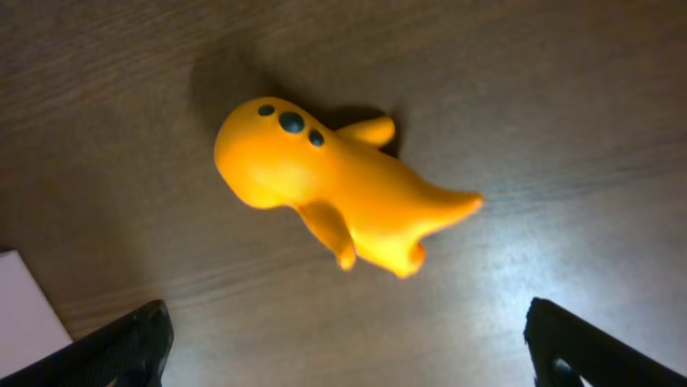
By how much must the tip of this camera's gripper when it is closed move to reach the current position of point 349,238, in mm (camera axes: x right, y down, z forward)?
(5, -12, 78)

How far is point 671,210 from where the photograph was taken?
0.245 m

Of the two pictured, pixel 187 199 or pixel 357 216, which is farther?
pixel 187 199

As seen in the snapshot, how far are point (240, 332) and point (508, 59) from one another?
0.286 metres

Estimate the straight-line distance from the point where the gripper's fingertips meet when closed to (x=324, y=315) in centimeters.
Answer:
20.0

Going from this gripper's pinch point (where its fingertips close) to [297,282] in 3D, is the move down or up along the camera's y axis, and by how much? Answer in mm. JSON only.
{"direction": "down", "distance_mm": 36}

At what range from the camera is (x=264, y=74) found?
0.226m

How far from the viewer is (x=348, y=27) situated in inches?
8.50

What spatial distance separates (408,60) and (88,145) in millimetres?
230

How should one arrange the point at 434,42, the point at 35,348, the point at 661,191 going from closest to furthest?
the point at 434,42, the point at 661,191, the point at 35,348

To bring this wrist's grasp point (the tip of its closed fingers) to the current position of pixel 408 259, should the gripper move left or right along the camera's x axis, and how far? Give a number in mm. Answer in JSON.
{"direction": "right", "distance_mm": 40}

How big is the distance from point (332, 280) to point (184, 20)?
20.7 cm

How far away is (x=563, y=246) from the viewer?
257 mm

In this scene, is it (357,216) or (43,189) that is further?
(43,189)

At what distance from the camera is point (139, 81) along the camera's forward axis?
232mm

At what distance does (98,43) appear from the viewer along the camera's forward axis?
0.741ft

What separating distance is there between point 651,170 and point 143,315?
30.6 centimetres

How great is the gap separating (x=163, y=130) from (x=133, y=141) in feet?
0.079

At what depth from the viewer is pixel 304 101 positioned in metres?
0.231

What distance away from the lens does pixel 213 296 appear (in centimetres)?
28.1

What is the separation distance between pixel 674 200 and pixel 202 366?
391mm

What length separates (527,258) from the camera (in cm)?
26.1

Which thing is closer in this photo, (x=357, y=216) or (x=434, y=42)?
(x=357, y=216)

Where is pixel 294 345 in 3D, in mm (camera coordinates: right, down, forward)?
(-39, 130, 294)

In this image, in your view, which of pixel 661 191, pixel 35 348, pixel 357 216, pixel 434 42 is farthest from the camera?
pixel 35 348

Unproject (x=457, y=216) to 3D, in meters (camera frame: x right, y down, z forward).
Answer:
(0.062, 0.013, 0.184)

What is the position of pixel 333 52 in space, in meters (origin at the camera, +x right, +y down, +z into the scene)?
(-0.005, -0.089, 0.220)
